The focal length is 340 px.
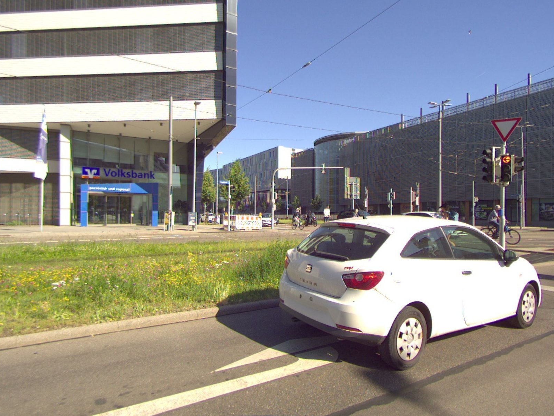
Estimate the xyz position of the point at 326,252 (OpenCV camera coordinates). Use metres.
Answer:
(0.51, 0.45, 3.53)

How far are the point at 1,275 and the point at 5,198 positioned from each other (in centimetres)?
3105

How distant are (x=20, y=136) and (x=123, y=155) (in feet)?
27.3

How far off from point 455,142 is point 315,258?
78.2m

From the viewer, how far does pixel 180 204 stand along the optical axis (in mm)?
35063

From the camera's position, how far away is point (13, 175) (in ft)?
98.4

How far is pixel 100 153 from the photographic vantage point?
31516mm

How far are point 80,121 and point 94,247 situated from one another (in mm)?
22573

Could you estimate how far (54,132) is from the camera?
2978 centimetres

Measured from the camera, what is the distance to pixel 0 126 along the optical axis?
1117 inches

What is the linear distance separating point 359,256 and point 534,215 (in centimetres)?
7139

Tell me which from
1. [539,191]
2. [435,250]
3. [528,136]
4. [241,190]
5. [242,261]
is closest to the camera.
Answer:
[435,250]

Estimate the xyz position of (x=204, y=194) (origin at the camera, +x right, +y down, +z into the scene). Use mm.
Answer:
(-9877, -1743, 46335)

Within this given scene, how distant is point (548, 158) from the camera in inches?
2280

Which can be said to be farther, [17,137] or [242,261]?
[17,137]

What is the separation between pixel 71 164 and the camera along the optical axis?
30.0m

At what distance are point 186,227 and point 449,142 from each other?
66284 millimetres

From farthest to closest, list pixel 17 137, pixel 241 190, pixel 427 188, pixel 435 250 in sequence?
pixel 427 188 → pixel 241 190 → pixel 17 137 → pixel 435 250

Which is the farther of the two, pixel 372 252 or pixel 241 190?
pixel 241 190

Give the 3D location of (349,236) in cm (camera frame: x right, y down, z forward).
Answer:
(76, 29, 363)

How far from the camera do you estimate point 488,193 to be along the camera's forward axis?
2597 inches

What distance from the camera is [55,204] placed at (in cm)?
3022

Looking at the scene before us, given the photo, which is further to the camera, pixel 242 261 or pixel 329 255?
pixel 242 261
